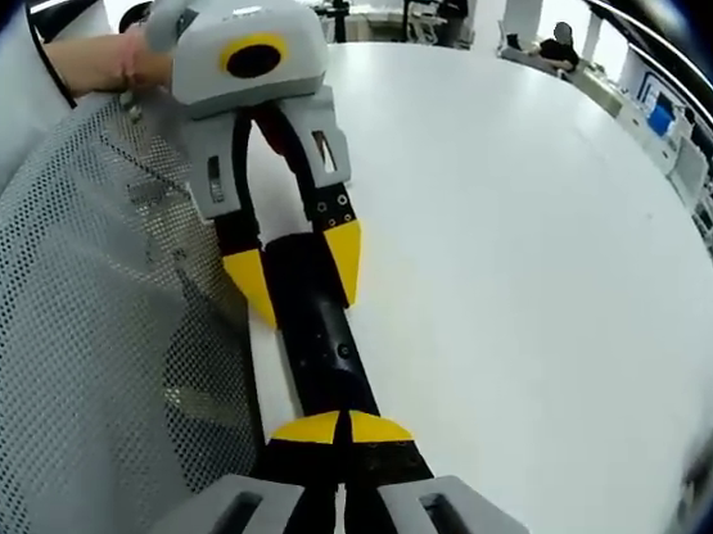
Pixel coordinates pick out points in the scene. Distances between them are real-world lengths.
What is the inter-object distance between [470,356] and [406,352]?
0.135 feet

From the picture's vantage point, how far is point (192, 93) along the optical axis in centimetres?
8.4

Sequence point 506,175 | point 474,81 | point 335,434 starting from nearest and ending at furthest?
point 335,434 < point 506,175 < point 474,81

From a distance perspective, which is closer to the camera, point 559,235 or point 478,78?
point 559,235

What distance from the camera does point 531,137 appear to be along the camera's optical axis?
29.3 centimetres

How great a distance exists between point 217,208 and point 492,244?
190 millimetres

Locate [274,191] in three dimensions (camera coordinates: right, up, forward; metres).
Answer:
(-0.069, 0.065, 0.219)

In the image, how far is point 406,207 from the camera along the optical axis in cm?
20.9

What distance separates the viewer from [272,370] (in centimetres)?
14.3

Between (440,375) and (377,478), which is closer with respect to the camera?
(377,478)

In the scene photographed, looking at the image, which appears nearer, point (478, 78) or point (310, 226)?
point (310, 226)

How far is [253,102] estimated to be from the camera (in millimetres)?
113

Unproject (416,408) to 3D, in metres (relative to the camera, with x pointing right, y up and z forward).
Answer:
(0.035, -0.079, 0.134)

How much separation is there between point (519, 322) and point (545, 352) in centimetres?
3.0

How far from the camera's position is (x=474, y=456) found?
0.117 m

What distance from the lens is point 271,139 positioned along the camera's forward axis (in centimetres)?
15.1

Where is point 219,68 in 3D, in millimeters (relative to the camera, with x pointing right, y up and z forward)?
(-55, 84, 80)

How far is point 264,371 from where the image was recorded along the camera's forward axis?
14.3cm

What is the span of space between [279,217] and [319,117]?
94mm

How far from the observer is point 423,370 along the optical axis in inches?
5.74

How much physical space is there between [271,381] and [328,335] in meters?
0.045

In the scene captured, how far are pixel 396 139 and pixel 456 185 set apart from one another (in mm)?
85

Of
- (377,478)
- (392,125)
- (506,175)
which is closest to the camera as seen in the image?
(377,478)
